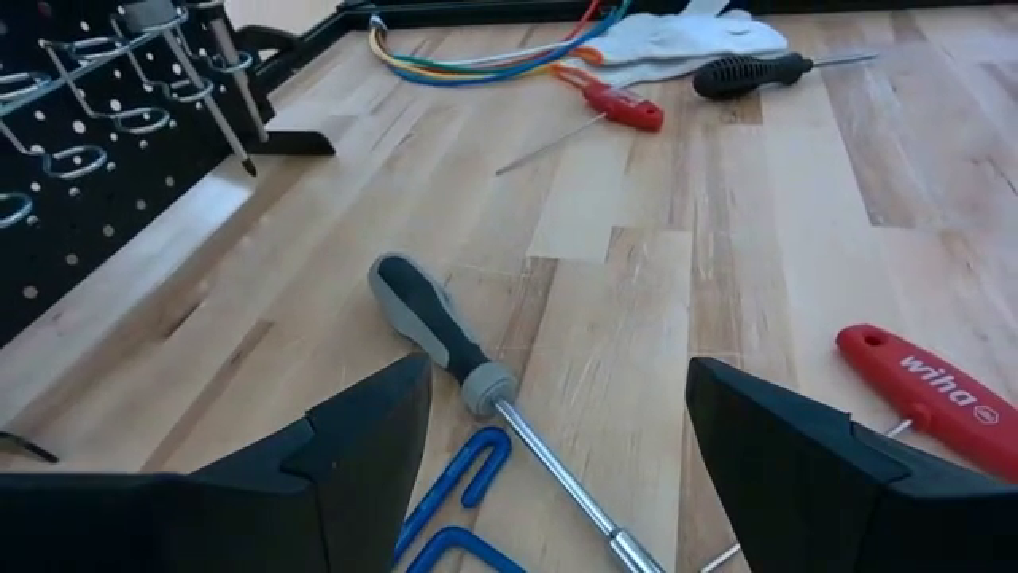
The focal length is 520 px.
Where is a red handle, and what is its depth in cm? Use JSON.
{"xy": [951, 408], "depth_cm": 18.7}
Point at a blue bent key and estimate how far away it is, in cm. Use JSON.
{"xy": [489, 438], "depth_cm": 21.3}
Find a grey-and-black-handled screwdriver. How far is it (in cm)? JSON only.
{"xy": [419, 309], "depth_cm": 24.2}
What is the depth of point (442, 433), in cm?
22.2
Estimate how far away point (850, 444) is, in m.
0.067
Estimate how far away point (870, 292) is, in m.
0.247
